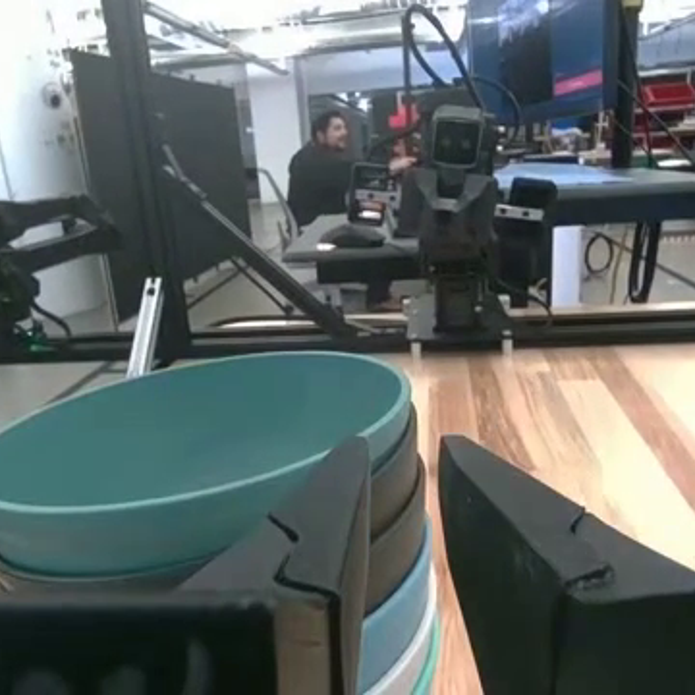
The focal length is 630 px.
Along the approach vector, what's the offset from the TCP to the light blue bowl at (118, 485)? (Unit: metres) 0.125 m
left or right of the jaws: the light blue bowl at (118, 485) left
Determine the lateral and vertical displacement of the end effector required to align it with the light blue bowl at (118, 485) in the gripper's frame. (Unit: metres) left: 0.103 m, down: 0.087 m
